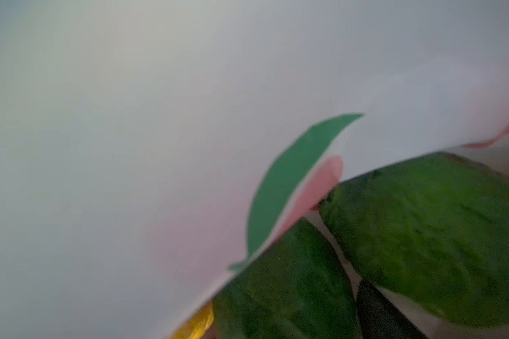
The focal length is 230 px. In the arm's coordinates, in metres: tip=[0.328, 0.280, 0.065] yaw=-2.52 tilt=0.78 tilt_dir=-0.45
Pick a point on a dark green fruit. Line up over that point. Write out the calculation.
Dark green fruit: pixel (284, 310)
Where the gripper would land: (256, 293)
Gap right in the picture ≈ 0.016 m
Gap up in the picture ≈ 0.000 m
Picture right, in the arm's axes = (cos(yaw), sin(yaw)) = (cos(-2.52), sin(-2.52)) = (-0.813, -0.582)
Picture up, in the arm's axes = (-sin(yaw), cos(yaw)) = (0.582, -0.813)
Move = gap right × picture right + gap up × picture up = 0.016 × (-0.813, -0.582) + 0.000 × (0.582, -0.813) = (-0.013, -0.009) m
Target = tip + move = (0.328, 0.280) + (-0.013, -0.009) = (0.315, 0.271) m
Length of the move = √((-0.013)² + (-0.009)²) = 0.016 m
Lined up already (within 0.02 m)? 0.016 < 0.02, so yes
